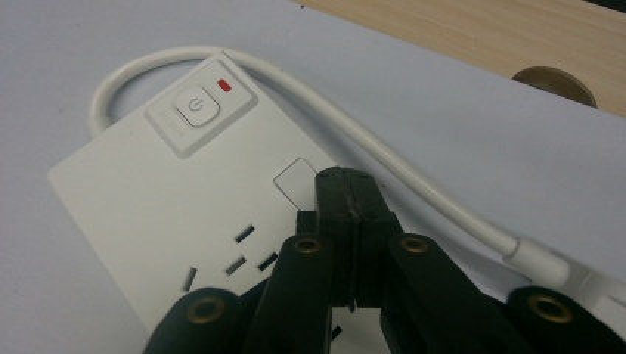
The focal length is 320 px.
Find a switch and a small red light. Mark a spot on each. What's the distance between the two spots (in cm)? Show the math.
Switch: pixel (197, 106), depth ≈ 12.5 cm
Small red light: pixel (222, 83), depth ≈ 13.0 cm
Difference in the image plane ≈ 1.4 cm
Depth difference = 13.0 - 12.5 = 0.5 cm
Distance = √(difference in the image plane² + depth difference²) = √(1.4² + 0.5²) = 1.5 cm
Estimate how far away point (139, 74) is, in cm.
16.2
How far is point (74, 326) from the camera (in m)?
0.124
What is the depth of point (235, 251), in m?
0.109
